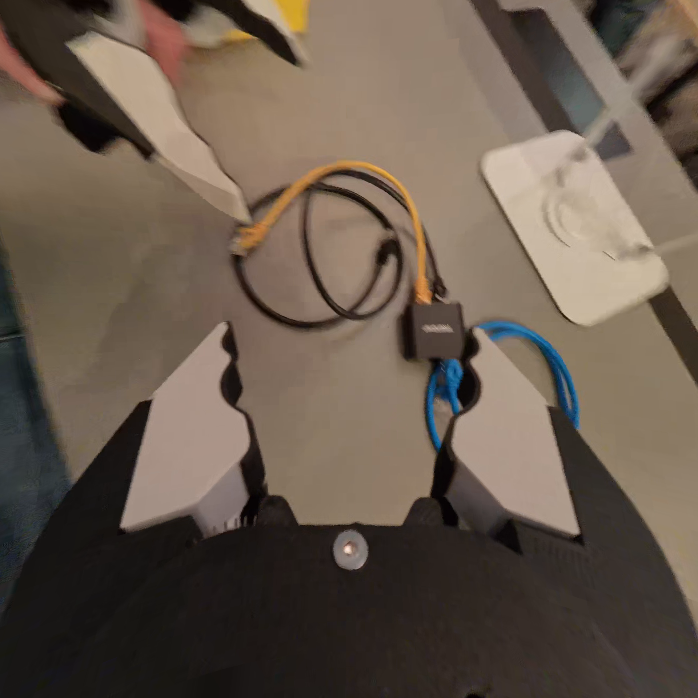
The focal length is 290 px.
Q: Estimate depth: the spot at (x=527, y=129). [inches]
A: 14 inches
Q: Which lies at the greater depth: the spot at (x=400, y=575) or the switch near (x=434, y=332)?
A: the switch near (x=434, y=332)
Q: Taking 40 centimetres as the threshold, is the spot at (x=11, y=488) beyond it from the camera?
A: no
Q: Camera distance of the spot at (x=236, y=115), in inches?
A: 12 inches
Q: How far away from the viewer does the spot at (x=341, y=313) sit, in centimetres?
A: 23 centimetres
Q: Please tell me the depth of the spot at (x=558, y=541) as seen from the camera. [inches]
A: 2 inches
